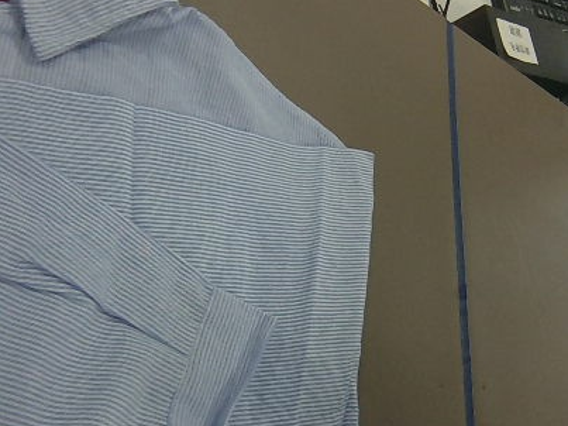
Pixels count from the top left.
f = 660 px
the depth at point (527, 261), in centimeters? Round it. 62 cm
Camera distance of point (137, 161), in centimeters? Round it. 36 cm
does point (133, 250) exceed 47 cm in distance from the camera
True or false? False
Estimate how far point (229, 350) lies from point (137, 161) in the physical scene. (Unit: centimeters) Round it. 12 cm
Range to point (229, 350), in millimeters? 359 mm
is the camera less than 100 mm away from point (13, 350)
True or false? False
